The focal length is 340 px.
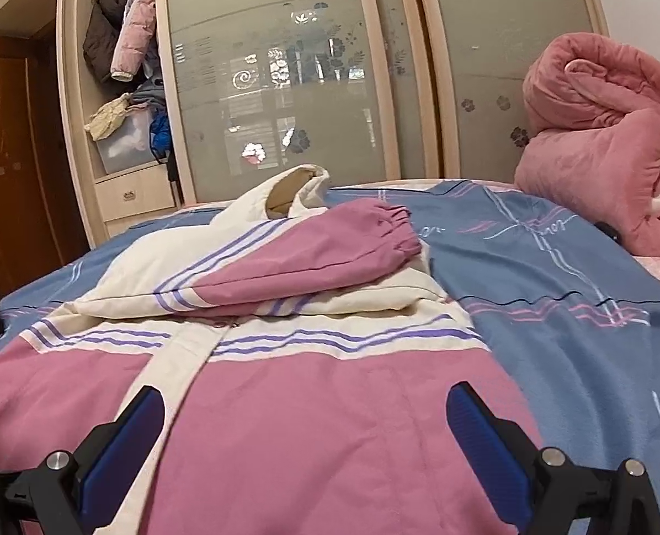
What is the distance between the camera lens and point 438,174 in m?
1.18

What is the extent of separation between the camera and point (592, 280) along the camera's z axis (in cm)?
36.2

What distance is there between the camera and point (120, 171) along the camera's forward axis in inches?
51.06

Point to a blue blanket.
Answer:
[589,317]

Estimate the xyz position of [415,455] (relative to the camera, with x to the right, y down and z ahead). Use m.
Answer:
(0.051, 0.107, 0.169)

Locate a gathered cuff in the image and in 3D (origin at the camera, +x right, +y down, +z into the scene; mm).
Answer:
[390,232], at (66, -39, 365)

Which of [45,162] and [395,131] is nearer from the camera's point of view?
[395,131]

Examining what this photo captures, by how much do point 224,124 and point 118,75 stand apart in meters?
0.54

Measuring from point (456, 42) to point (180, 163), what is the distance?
1.13 m

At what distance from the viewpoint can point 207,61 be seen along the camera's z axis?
3.404 ft

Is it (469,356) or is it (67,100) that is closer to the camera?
(469,356)

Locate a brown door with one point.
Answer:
(4,152)

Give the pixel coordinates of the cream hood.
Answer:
(297, 188)

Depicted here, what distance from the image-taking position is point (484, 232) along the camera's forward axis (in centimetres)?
58.2

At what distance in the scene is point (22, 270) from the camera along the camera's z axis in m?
1.44

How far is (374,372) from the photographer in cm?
24.0

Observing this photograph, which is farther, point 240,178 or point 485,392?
point 240,178

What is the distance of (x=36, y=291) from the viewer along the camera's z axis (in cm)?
52.8

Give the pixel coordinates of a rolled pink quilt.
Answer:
(628, 152)

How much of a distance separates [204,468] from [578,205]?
795 mm

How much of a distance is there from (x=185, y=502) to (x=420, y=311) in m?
0.25

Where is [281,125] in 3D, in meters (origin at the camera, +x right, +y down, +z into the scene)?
(-0.167, -0.510, 1.130)
